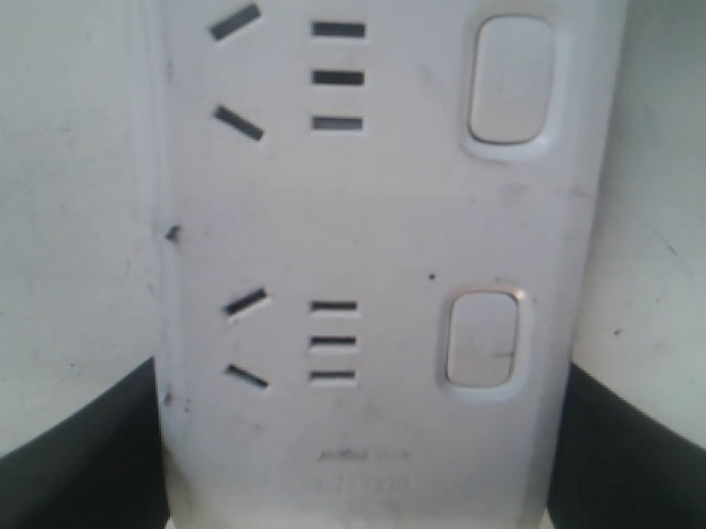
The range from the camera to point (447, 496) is 2.6 in.
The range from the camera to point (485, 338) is 3.1 in.
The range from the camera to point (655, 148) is 4.1 in.
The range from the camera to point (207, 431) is 3.3 in.
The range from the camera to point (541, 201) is 2.8 in.
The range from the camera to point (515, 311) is 3.0 in.
